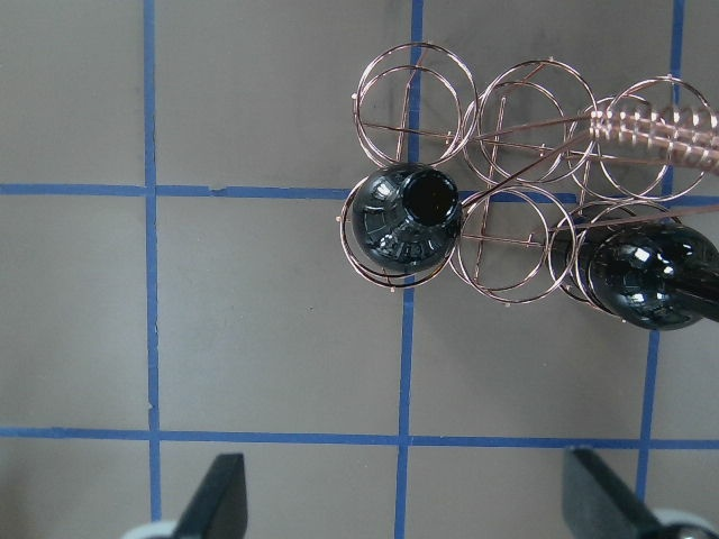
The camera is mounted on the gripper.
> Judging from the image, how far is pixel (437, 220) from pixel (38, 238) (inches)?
Estimated: 17 inches.
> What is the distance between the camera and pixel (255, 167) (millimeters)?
It's 482 millimeters away.
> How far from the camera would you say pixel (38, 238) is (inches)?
Maybe 19 inches.
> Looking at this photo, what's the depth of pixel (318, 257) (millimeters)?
492 millimeters from the camera.
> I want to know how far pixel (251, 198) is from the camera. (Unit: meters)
The depth is 0.49 meters.
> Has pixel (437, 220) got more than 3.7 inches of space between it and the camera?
Yes.
